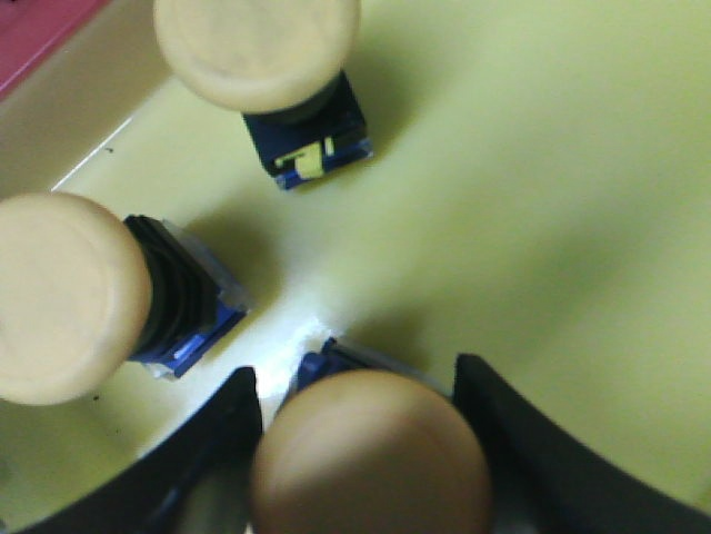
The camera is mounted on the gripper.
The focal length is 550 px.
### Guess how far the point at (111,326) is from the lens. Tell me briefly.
Seen from the camera, the point at (111,326) lies at a depth of 9.7 cm.

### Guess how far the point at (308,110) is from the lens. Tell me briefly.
Seen from the camera, the point at (308,110) lies at a depth of 12.5 cm.

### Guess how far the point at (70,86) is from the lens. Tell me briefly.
Seen from the camera, the point at (70,86) lies at a depth of 16.3 cm.

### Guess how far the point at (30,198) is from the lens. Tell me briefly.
Seen from the camera, the point at (30,198) lies at a depth of 10.2 cm.

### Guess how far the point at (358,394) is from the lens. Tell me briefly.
Seen from the camera, the point at (358,394) lies at a depth of 8.3 cm.

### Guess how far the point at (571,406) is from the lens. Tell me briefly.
Seen from the camera, the point at (571,406) lies at a depth of 16.3 cm.

